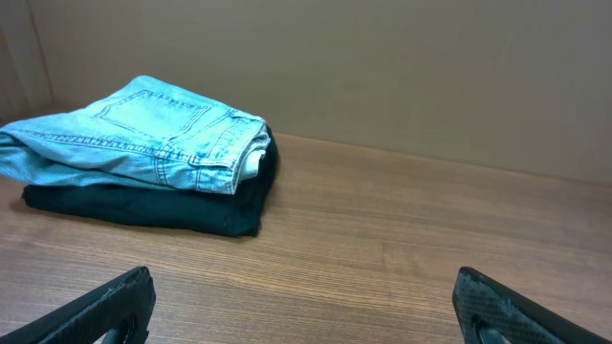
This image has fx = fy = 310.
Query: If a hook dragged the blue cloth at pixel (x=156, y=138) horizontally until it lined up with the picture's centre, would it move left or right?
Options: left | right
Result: right
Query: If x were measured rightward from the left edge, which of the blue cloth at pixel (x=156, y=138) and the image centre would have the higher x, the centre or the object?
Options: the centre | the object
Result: the centre
